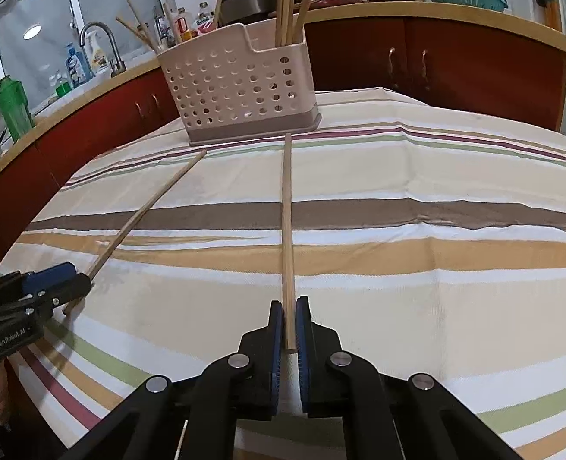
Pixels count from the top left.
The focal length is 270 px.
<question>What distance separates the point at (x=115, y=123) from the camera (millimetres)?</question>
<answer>696 millimetres</answer>
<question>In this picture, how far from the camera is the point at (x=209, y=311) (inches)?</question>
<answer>5.5 inches</answer>
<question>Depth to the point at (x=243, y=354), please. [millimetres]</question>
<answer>78 millimetres</answer>
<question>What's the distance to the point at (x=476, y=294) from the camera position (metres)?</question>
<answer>0.108 metres</answer>
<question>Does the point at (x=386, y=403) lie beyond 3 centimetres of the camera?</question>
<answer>yes</answer>
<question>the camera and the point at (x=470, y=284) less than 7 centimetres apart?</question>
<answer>no</answer>
